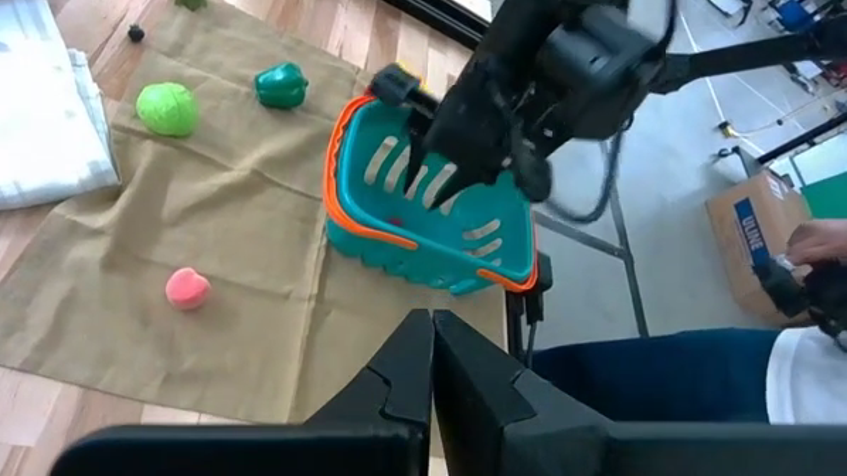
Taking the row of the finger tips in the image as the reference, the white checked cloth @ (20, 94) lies above it.
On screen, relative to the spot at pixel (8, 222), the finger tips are lower.
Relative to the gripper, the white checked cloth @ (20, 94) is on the left.
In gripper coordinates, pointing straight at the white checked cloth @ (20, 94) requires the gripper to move up.
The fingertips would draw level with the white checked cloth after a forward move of 29 centimeters.
